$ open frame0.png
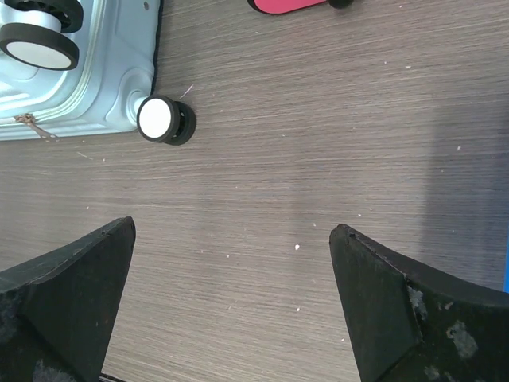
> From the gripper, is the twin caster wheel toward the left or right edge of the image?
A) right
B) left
B
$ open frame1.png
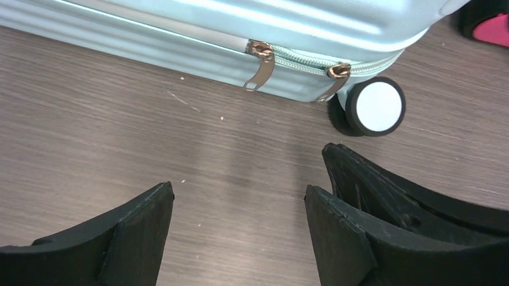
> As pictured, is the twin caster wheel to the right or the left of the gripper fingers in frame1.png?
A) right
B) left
A
